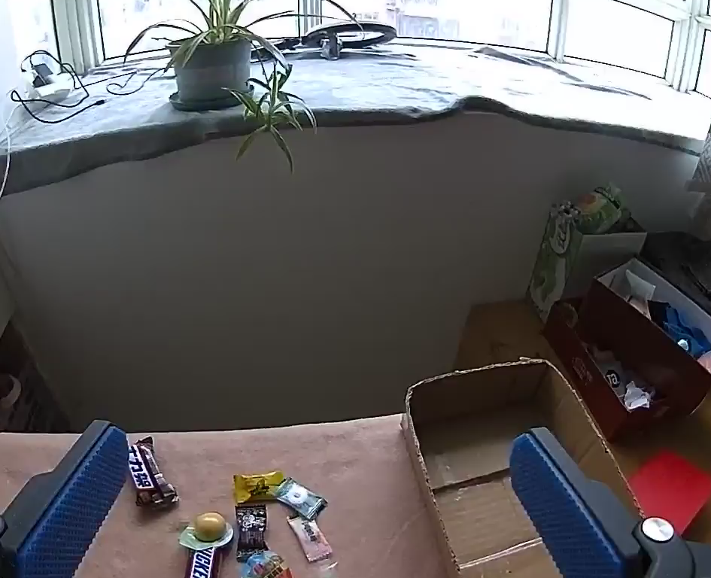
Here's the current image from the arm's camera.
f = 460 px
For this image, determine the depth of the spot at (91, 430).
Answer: 0.095 meters
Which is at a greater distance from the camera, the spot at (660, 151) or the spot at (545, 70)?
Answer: the spot at (545, 70)
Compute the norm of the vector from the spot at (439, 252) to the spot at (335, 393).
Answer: 0.430 meters
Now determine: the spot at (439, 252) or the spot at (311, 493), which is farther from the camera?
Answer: the spot at (439, 252)
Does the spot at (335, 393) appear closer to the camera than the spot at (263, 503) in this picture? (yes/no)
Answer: no
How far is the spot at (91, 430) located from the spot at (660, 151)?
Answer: 1.127 meters
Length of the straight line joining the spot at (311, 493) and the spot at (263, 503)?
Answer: 0.045 meters
